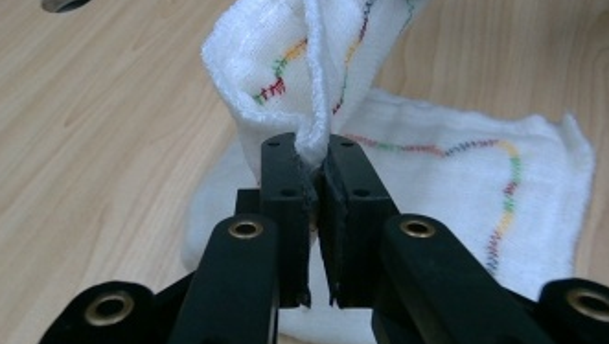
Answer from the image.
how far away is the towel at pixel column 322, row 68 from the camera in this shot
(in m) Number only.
0.099
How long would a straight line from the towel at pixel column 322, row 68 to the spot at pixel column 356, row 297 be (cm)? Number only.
5.4
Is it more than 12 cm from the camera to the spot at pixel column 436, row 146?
yes
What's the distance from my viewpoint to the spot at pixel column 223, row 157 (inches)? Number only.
8.7
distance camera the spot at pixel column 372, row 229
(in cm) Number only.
8.0
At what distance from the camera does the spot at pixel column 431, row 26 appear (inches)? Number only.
10.9
